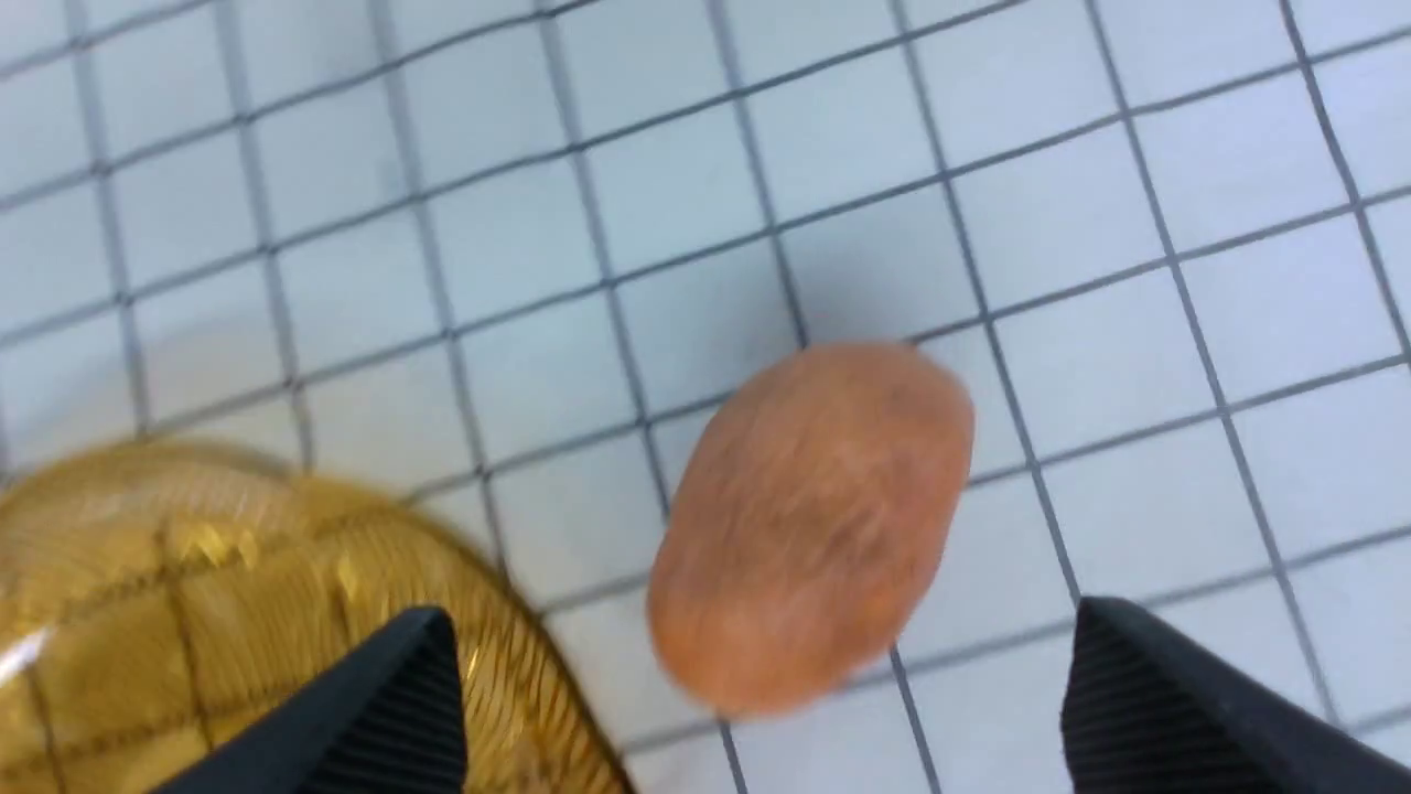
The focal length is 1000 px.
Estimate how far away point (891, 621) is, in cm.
20.1
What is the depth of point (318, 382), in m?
0.286
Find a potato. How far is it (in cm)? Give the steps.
Position in the image: (808, 525)
Endpoints: (678, 488), (937, 570)
Size in pixels = sqrt((937 - 678)^2 + (570 - 488)^2) = 272 px
True size: about 5.7 cm
Depth = focal length * true size / size in pixels = 1000 * 5.7 / 272 = 21.0 cm
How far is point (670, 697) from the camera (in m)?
0.258
